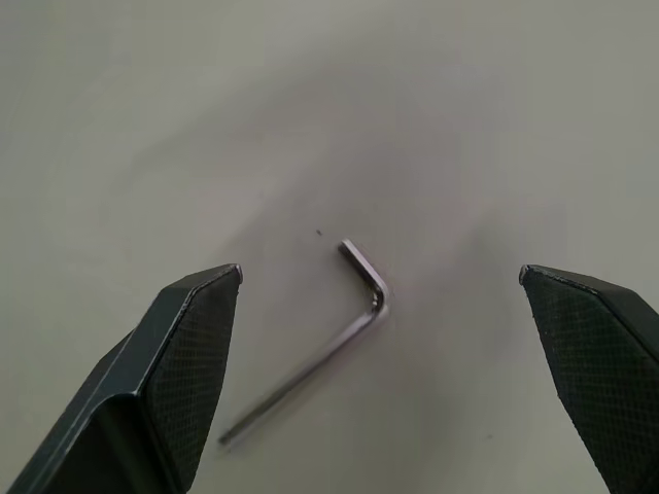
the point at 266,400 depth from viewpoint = 12.1 centimetres
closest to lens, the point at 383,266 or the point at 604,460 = the point at 604,460
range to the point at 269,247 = 13.8 centimetres
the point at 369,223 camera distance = 14.2 centimetres
